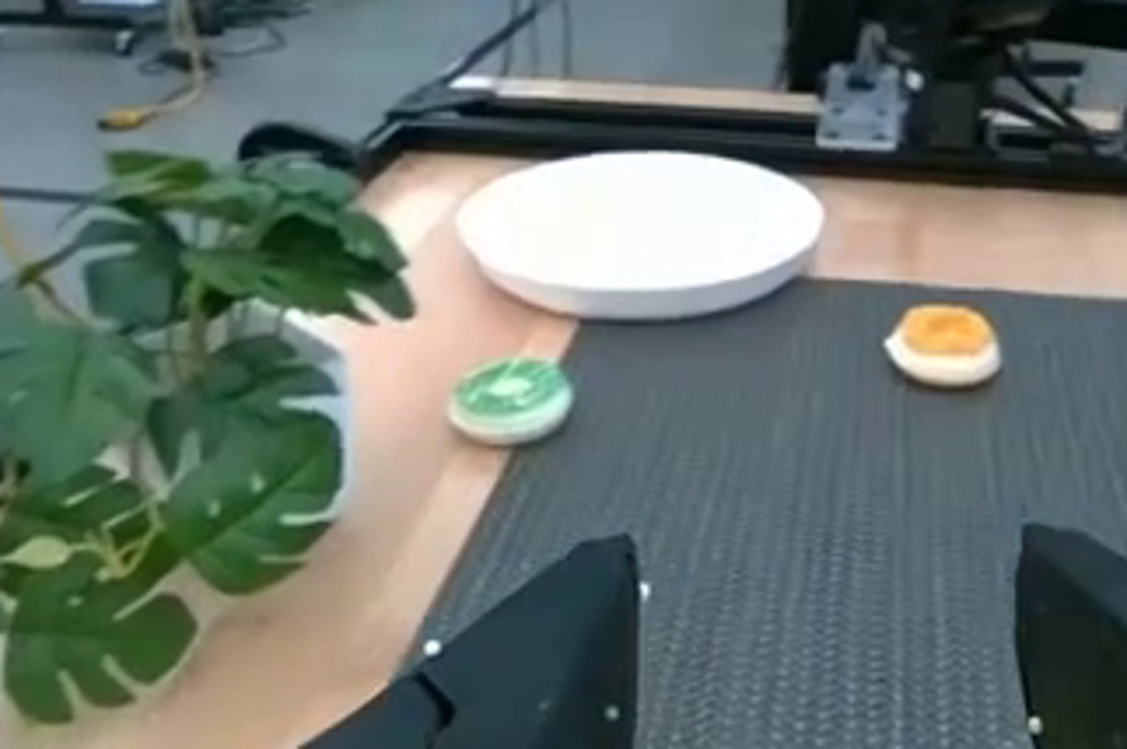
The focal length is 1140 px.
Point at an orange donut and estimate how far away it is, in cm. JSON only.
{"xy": [939, 330], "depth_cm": 52.0}
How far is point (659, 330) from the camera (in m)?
0.55
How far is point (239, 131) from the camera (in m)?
3.31
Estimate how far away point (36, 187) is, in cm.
295.6
